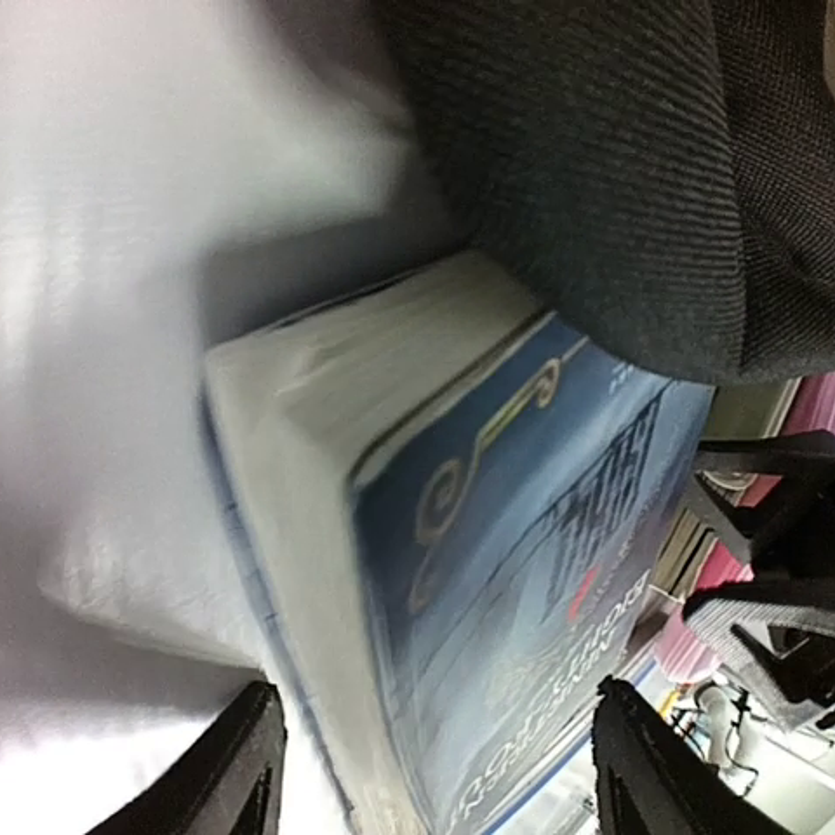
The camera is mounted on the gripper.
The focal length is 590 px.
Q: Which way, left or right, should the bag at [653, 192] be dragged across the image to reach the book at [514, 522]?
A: left
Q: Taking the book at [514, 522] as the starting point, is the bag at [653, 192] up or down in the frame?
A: up
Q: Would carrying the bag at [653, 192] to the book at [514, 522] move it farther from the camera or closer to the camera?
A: farther
